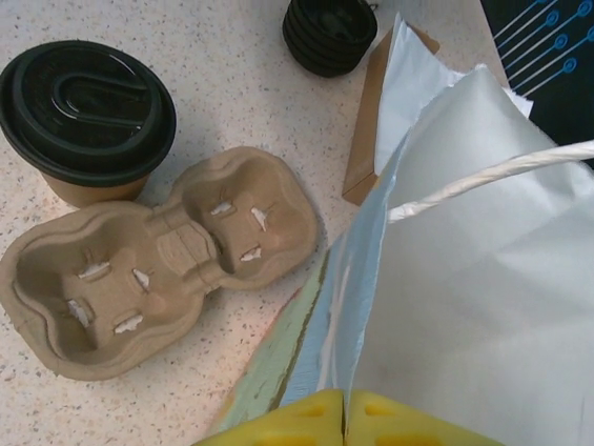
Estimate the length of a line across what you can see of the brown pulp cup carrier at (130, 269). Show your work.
Actual span ~ 21.1 cm
Opposite edges: (20, 333), (293, 177)
Span in the image = sqrt((293 - 20)**2 + (333 - 177)**2) = 314 px
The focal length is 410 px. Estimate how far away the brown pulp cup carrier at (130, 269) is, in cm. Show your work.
Distance = focal length * actual span / span in the image = 410 * 21.1 / 314 = 27.6 cm
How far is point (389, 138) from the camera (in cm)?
41.3
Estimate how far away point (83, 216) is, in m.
0.261
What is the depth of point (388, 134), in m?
0.413
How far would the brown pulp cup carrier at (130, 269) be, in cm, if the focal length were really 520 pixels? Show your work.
Distance = focal length * actual span / span in the image = 520 * 21.1 / 314 = 34.9 cm
